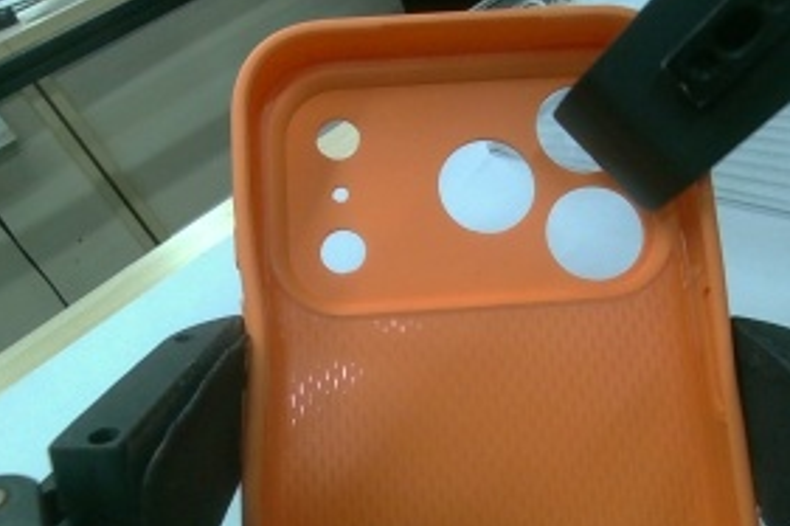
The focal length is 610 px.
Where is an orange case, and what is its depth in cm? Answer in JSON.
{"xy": [501, 504], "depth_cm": 8.8}
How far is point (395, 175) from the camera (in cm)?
9.7
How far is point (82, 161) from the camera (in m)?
1.297
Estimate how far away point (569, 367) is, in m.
0.091
